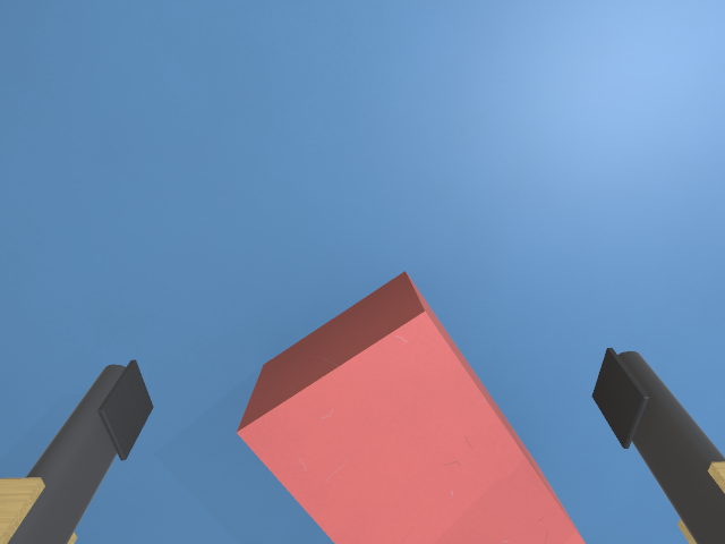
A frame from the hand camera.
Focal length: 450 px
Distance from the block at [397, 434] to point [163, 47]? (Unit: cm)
10.4
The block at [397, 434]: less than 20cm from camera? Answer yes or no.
yes
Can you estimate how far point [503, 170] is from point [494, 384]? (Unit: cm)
6.2
